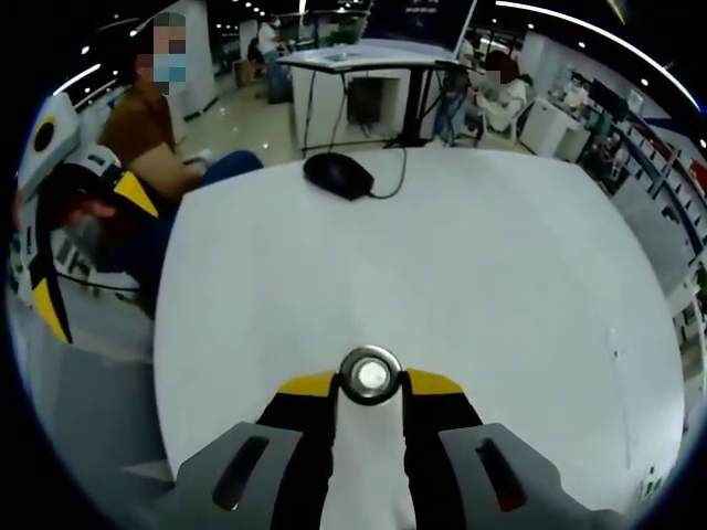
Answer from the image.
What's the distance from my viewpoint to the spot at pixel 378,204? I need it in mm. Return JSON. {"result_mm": 301}
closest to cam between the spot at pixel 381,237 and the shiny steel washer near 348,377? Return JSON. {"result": "shiny steel washer near 348,377"}
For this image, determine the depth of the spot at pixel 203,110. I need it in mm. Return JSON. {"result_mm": 2806}
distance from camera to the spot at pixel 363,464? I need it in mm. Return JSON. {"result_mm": 143}
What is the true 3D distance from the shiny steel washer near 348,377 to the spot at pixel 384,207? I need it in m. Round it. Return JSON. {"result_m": 0.23}
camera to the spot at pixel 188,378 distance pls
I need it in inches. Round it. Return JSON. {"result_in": 7}
